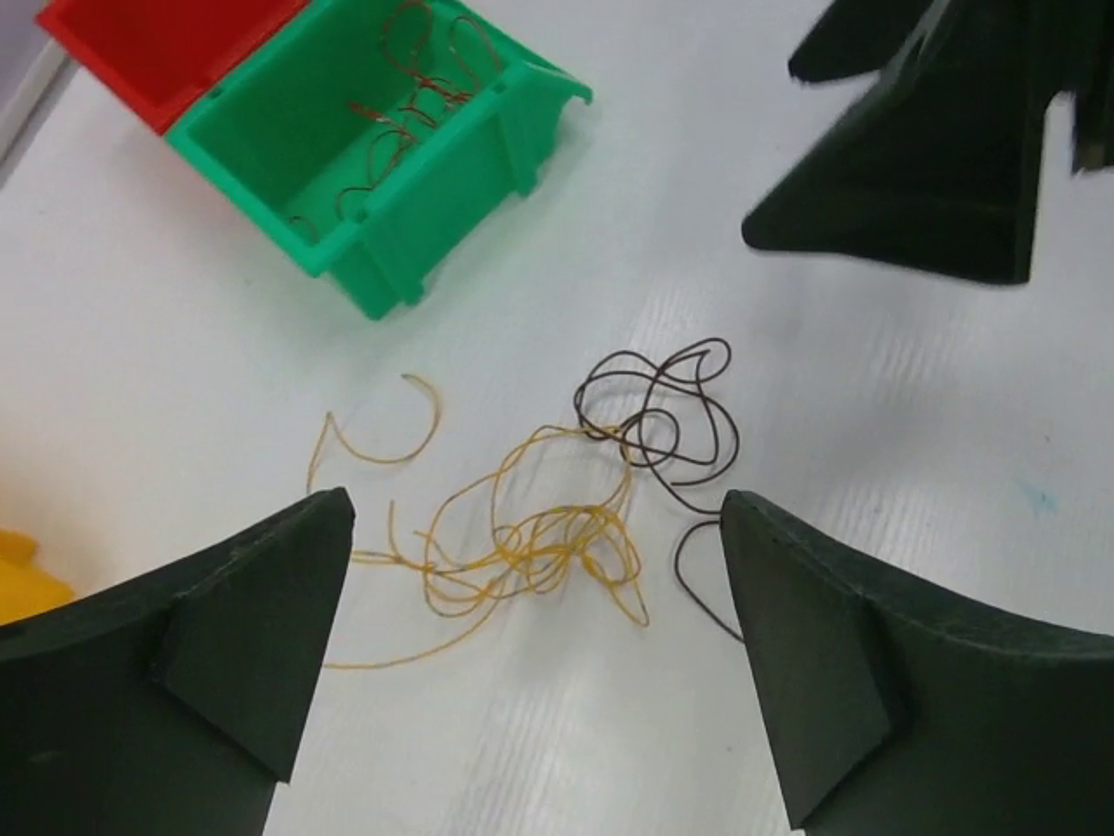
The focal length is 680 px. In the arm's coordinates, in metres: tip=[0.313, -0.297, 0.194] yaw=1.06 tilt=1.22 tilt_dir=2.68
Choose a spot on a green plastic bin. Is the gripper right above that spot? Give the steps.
Green plastic bin: pixel (275, 134)
Spot straight below the gripper: (605, 586)
Offset right in the picture: about -0.165 m
Offset up in the picture: about 0.235 m
Picture right, in the arm's axes = (cos(yaw), sin(yaw)) = (cos(1.06), sin(1.06)) = (0.489, 0.872)
Picture up, in the arm's axes = (-sin(yaw), cos(yaw)) = (-0.872, 0.489)
Move = offset right * picture right + offset up * picture up = -0.165 * (0.489, 0.872) + 0.235 * (-0.872, 0.489) = (-0.286, -0.029) m
New position = tip + move = (0.313, -0.297) + (-0.286, -0.029) = (0.027, -0.326) m
Distance to move = sqrt((-0.286)^2 + (-0.029)^2) = 0.287 m
Lined up (within 0.02 m)? 0.287 >= 0.02, so no
